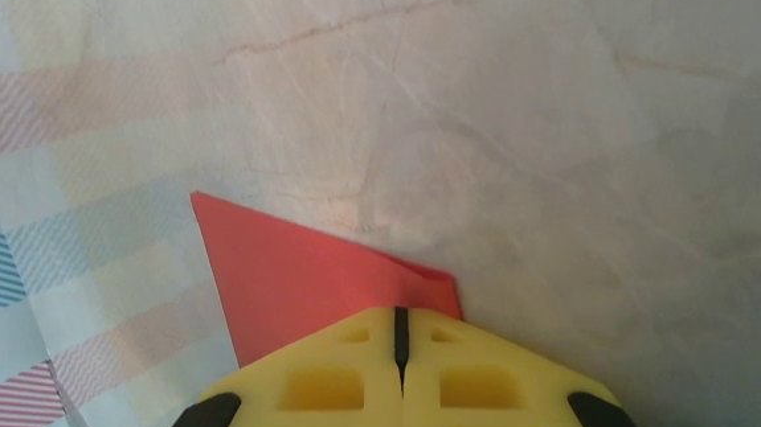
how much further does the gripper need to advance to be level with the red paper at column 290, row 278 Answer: 2.7 centimetres
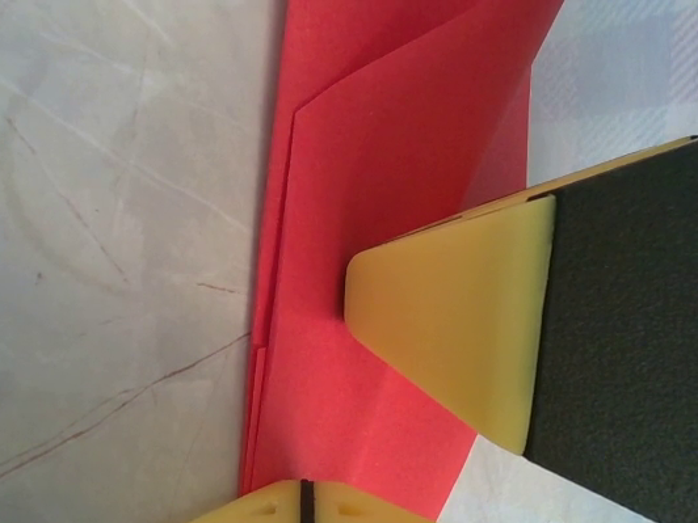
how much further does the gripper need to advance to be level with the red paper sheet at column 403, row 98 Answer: 3.8 centimetres
